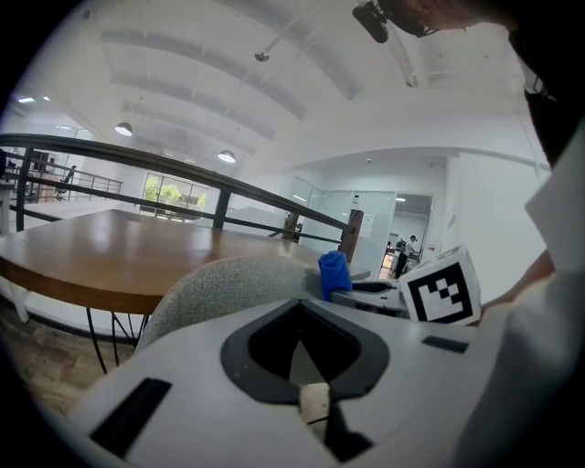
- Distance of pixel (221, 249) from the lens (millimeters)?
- Approx. 357 mm.
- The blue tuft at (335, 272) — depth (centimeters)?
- Approx. 19.7 cm.
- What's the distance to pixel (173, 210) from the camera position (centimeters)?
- Approx. 56.9 cm.
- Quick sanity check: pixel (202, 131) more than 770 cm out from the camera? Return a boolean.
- False
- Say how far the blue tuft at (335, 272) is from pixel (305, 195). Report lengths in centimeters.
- Approx. 458.1 cm.
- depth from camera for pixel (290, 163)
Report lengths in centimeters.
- Approx. 308.6 cm.
